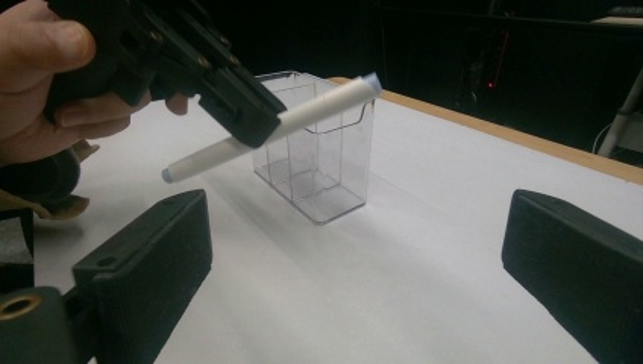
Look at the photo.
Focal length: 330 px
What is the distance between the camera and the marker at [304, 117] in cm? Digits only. 18.5
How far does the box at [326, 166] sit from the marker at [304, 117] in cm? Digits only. 8.2
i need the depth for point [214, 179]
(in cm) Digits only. 35.4
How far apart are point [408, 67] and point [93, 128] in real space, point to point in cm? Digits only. 177.3
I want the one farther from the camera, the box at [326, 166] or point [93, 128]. box at [326, 166]
